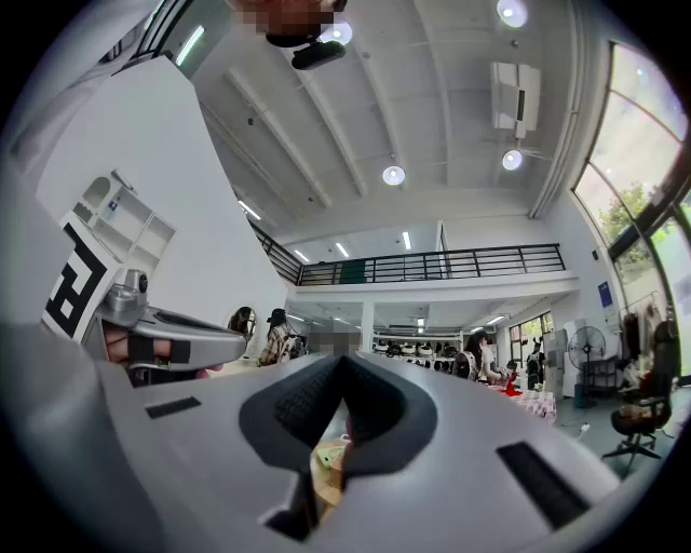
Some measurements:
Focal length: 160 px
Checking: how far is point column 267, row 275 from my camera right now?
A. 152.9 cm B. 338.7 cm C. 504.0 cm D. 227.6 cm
D
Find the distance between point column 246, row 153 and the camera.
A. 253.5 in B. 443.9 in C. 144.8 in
C
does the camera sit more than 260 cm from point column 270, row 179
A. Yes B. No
A
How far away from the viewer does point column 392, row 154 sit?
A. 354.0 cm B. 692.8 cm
A
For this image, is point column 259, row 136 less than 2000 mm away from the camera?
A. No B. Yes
A
